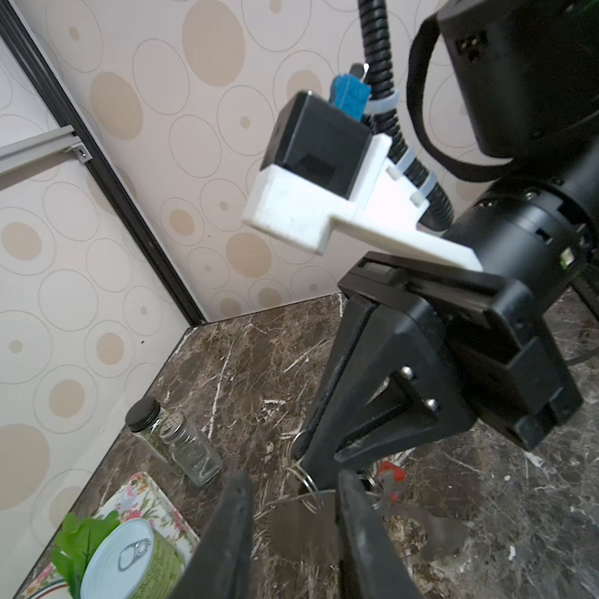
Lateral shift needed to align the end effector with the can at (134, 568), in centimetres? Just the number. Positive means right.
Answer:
-14.4
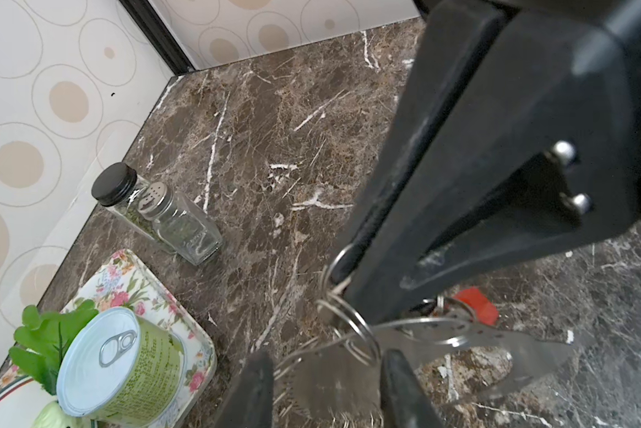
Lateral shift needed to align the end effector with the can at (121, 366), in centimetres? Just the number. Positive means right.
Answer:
-15.3
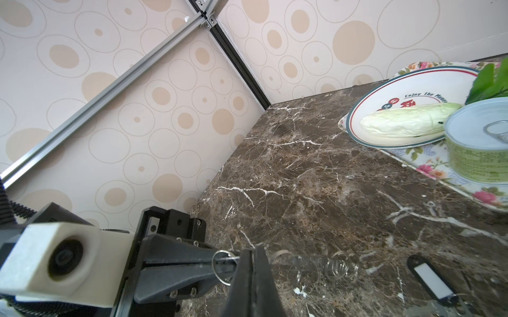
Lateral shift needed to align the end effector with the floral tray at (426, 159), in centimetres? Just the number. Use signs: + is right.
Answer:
+26.6
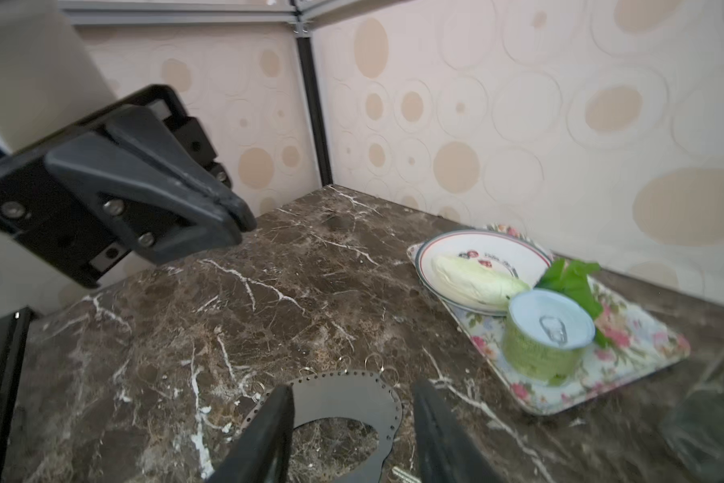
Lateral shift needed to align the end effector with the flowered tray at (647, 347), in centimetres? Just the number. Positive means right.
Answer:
+33.7
